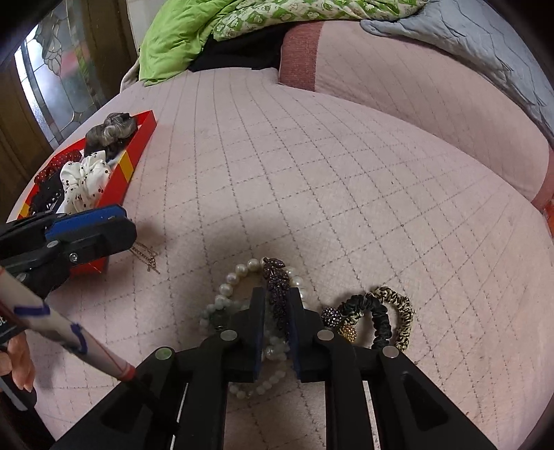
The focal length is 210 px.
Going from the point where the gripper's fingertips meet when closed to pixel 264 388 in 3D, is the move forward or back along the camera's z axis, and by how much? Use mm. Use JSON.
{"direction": "back", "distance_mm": 22}

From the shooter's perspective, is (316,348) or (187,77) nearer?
(316,348)

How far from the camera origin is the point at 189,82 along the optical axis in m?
0.36

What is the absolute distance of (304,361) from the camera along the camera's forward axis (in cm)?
6.8

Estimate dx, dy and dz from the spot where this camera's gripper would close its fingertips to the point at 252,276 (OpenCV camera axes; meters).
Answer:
(-0.016, -0.010, 0.018)

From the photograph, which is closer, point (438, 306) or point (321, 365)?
point (321, 365)

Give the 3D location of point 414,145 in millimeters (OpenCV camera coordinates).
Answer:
(209, -139, 243)

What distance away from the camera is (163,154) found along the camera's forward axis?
227 millimetres

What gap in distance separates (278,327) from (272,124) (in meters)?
0.24

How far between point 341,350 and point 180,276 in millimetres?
123

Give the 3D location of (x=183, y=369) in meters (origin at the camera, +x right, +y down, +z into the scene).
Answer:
(-0.033, 0.048, 0.063)

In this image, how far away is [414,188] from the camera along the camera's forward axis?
193 millimetres

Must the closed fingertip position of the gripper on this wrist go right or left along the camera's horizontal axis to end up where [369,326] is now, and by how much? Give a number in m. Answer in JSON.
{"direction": "right", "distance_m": 0.064}

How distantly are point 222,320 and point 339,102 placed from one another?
1.236 ft

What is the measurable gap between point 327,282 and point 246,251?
0.205 feet

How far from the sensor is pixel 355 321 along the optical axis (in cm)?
12.1

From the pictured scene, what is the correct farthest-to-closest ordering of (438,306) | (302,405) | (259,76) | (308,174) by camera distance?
(259,76), (308,174), (438,306), (302,405)

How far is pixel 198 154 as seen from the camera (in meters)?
0.22

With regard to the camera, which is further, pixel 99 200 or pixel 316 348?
pixel 99 200

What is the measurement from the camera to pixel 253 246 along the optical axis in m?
0.16

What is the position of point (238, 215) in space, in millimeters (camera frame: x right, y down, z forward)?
(-29, -20, 174)

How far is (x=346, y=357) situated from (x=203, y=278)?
11.3 cm

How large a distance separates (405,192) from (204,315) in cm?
21.6

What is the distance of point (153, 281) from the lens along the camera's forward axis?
144 mm

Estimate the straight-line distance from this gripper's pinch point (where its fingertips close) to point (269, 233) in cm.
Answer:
5.5

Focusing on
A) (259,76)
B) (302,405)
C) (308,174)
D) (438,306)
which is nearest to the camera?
(302,405)

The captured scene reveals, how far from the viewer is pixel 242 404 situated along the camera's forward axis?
4.02 inches
